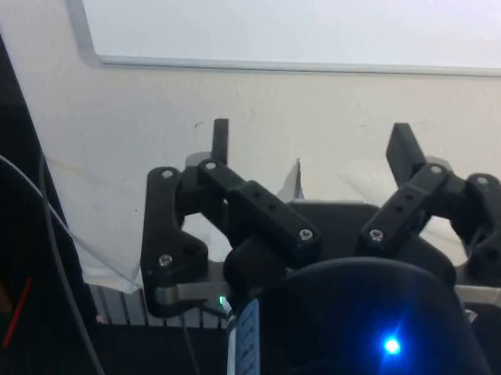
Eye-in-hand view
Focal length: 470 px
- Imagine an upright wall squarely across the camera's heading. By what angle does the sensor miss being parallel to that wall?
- 44 degrees
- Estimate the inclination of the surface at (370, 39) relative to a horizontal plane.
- 1 degree
